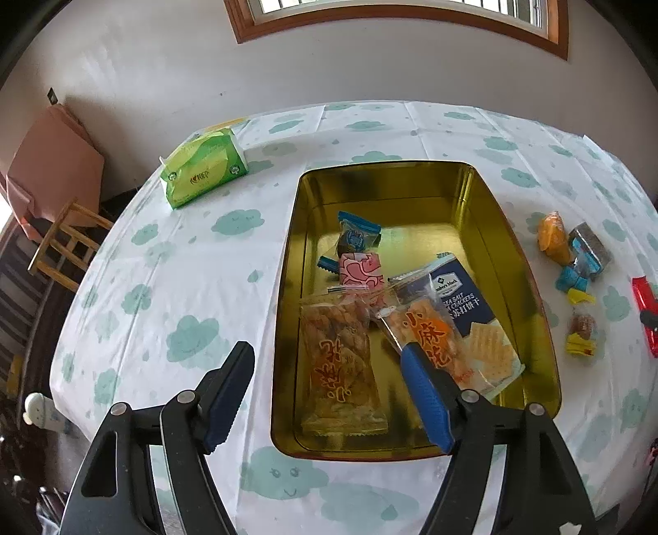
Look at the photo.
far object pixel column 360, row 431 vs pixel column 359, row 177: Pixel column 359, row 177.
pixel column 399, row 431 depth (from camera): 6 in.
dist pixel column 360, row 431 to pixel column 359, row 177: 9 in.
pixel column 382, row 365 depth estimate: 7 in.
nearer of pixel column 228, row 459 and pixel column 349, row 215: Pixel column 228, row 459.
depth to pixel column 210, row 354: 8 in.
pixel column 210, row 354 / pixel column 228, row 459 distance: 4 in.
